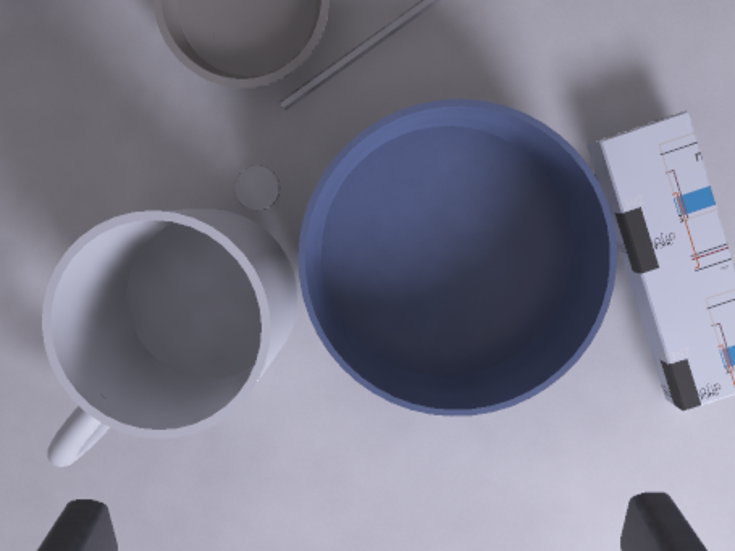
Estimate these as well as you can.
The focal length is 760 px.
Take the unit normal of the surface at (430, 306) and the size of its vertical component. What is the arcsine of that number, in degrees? 90
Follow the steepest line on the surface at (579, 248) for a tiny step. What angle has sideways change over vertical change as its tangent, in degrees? 8
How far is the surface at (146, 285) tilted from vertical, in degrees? 90
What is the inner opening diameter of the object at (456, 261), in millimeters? 110
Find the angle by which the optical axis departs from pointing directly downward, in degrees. 6
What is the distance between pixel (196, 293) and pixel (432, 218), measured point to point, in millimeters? 104
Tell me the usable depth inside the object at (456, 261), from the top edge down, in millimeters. 45
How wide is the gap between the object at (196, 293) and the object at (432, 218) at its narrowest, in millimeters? 7
